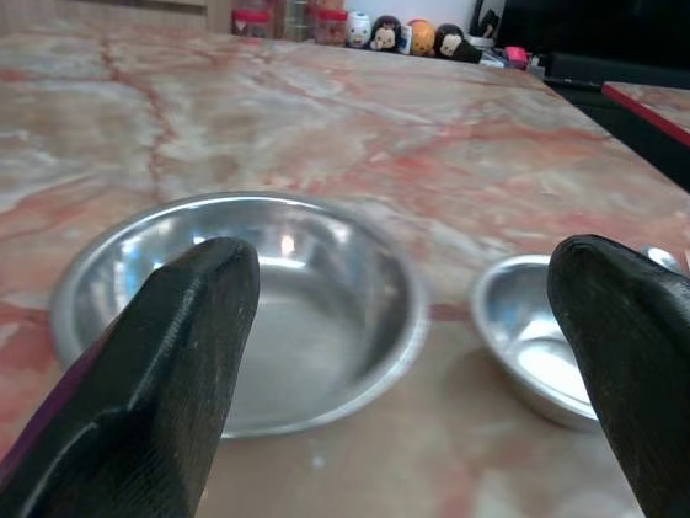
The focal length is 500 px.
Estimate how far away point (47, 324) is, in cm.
26.3
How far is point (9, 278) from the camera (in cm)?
28.9
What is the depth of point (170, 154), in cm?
45.2
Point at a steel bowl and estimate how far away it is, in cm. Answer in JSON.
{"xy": [517, 324], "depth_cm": 28.2}
